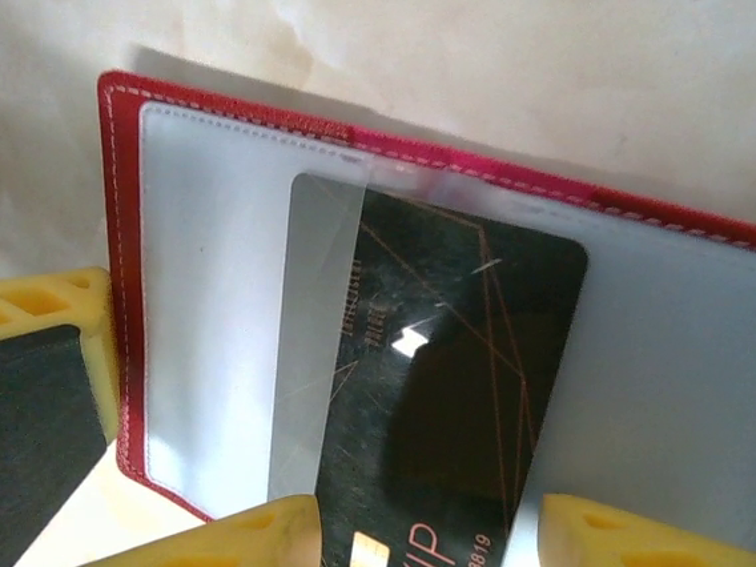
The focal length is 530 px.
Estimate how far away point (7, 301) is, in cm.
10.2
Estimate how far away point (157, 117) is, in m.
0.105
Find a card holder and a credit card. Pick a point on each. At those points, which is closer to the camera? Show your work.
Card holder: at (117, 277), depth ≈ 12.2 cm
Credit card: at (446, 397), depth ≈ 9.4 cm
Compare the depths: 9.4 < 12.2
Closer: credit card
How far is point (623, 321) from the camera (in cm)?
8.1
